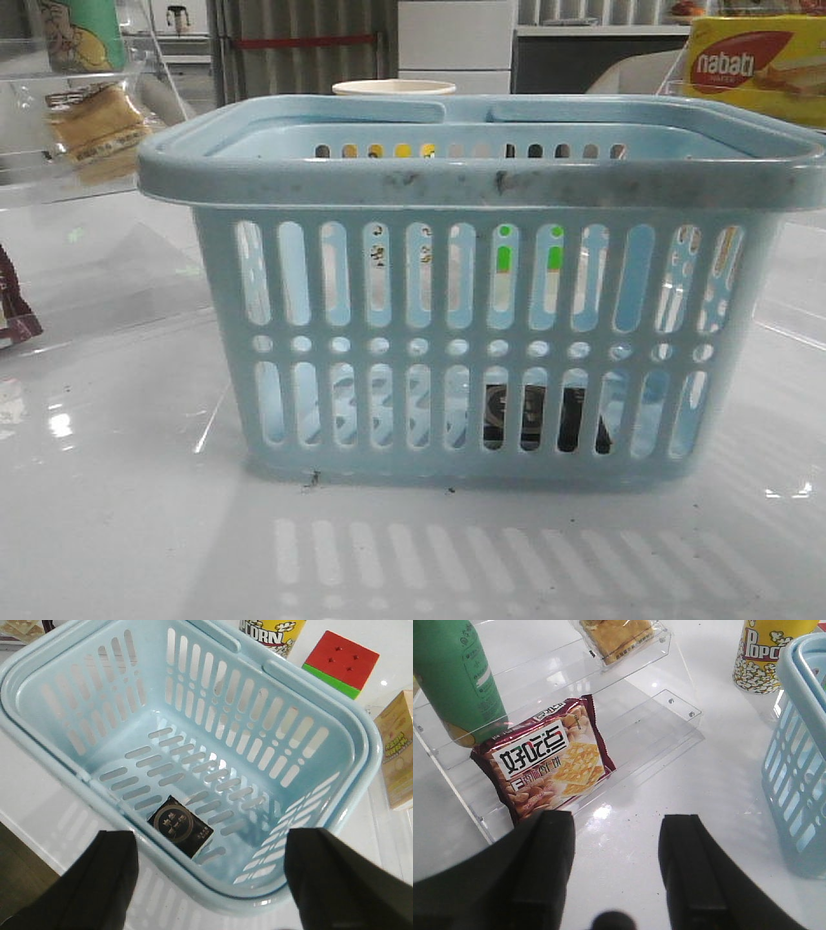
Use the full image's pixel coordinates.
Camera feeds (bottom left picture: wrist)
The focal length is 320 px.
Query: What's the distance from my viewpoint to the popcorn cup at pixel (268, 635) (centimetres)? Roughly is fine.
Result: Somewhere near 47 cm.
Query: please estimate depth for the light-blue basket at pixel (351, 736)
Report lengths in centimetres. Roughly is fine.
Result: Around 30 cm.
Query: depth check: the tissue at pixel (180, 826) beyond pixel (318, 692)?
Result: yes
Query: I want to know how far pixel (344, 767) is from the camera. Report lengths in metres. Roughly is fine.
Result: Estimated at 0.30 m.
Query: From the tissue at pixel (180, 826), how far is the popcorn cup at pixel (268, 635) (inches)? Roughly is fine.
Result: Straight line: 12 in.
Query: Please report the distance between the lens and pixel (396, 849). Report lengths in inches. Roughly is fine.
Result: Roughly 17 in.
